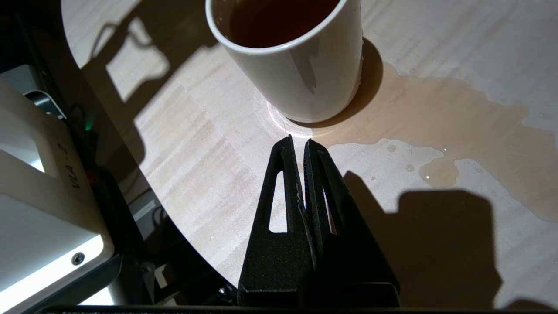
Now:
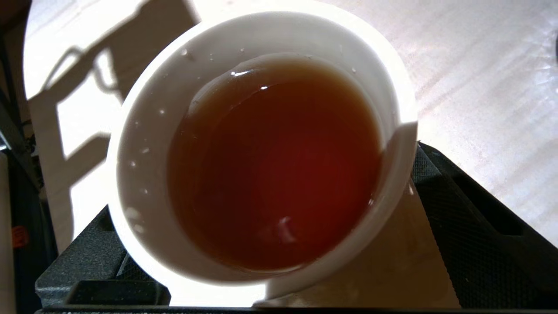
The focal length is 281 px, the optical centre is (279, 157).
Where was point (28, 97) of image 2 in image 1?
[80, 68]
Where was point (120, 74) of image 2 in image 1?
[151, 33]
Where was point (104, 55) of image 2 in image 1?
[135, 22]
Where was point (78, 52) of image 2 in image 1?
[112, 25]
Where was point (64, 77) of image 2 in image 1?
[106, 46]
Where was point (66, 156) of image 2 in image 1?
[124, 99]
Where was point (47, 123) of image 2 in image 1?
[101, 81]
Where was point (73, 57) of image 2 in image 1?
[109, 30]
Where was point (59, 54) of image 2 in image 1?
[97, 30]
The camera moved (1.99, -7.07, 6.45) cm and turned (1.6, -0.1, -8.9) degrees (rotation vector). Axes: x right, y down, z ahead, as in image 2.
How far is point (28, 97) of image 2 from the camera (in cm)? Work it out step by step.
Same point in image 1: (80, 68)
Lens distortion: small
With the camera's turn undone = (80, 68) rotated by (-1.6, 0.1, 8.9) degrees = (98, 47)
Parallax in x = 98 - 28 = 70 px
Pixels from centre = 98 - 279 = -181 px
Depth = (focal length × move right - pixels from centre × move ahead) / parallax = (281 × 1.99 - (-181) × 6.45) / 70 = (559.19 - (-1167.45)) / 70 = 1726.64 / 70 = 24.7 cm
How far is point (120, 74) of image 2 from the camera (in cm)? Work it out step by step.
Same point in image 1: (151, 33)
Lens distortion: small
With the camera's turn undone = (151, 33) rotated by (-1.6, 0.1, 8.9) degrees = (173, 24)
Parallax in x = 173 - 120 = 53 px
Pixels from centre = 173 - 279 = -106 px
Depth = (focal length × move right - pixels from centre × move ahead) / parallax = (281 × 1.99 - (-106) × 6.45) / 53 = (559.19 - (-683.7)) / 53 = 1242.89 / 53 = 23.5 cm
